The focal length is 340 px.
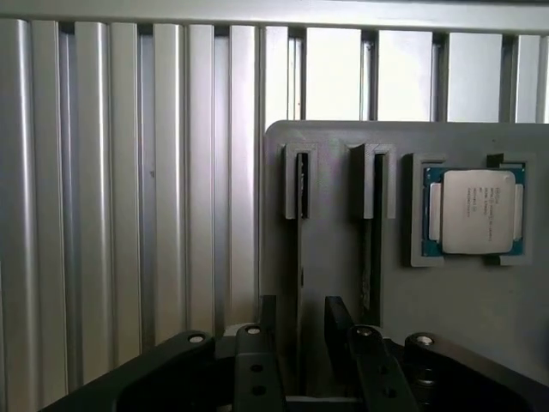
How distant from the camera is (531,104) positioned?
0.623ft

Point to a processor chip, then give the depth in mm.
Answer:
(477, 211), 168 mm

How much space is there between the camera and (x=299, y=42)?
0.607ft

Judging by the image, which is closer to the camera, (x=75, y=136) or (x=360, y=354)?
(x=360, y=354)

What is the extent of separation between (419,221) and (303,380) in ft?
0.341

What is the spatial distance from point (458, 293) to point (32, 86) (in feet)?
0.839

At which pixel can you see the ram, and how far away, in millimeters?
(300, 184), 157 millimeters

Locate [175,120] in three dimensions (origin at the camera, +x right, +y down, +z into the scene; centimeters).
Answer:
(-5.3, -4.8, 18.2)

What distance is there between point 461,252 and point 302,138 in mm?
99

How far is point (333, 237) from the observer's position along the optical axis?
17.9 cm

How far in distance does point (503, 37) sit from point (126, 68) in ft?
0.690

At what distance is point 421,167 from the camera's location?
171mm

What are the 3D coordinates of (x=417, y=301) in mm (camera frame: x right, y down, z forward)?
(78, 50, 183)

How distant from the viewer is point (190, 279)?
0.186 meters

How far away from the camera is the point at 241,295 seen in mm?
186

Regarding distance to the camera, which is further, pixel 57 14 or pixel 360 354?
pixel 57 14

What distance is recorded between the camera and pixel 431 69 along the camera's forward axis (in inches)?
7.38

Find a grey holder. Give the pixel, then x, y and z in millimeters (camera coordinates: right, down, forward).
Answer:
[445, 326], at (95, 64, 184)

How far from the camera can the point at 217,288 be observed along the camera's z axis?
0.613 feet
